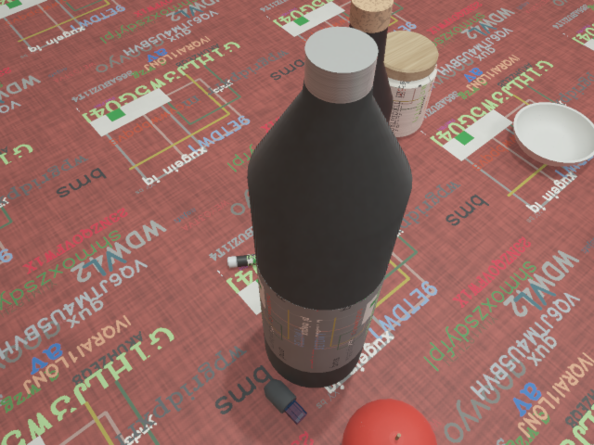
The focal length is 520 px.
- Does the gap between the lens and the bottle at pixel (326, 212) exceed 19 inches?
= no
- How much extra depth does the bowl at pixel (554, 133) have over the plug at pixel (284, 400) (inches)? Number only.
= 7.4
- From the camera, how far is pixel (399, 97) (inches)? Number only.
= 21.9
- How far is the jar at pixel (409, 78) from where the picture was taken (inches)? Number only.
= 21.2
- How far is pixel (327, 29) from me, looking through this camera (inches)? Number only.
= 8.7
